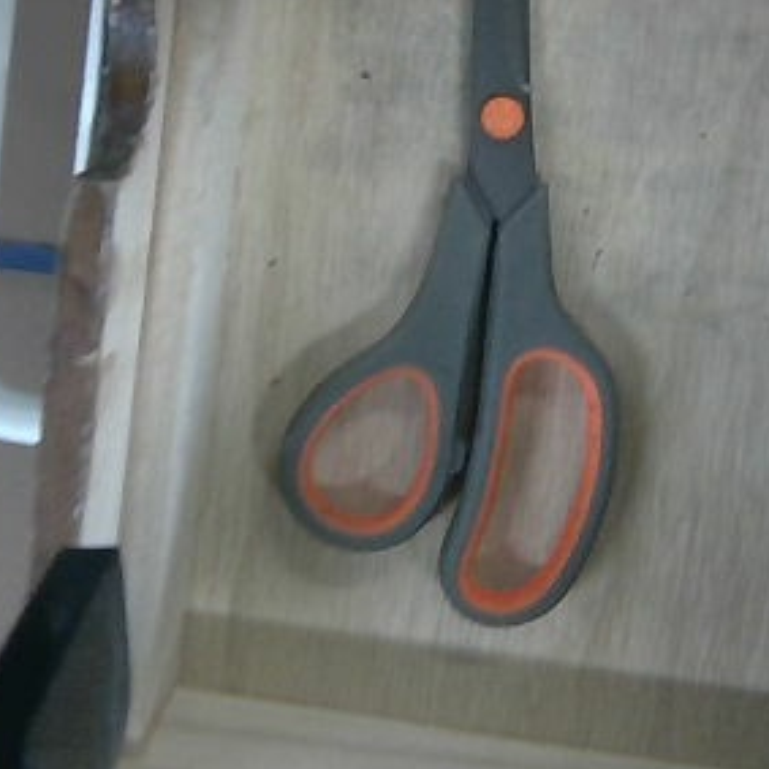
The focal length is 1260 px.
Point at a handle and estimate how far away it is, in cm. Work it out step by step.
Position in the image: (536, 487)
Edge pixels: (482, 400), (615, 424)
Apparent span = sqrt((615 - 482)**2 + (424 - 400)**2) = 135 px
Physical span ~ 3.1 cm
Distance = focal length * physical span / apparent span = 1260 * 3.1 / 135 = 28.9 cm
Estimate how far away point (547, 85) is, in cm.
28.4
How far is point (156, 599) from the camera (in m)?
0.27
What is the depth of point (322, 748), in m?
0.29
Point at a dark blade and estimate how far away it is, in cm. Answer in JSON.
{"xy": [506, 175], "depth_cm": 28.0}
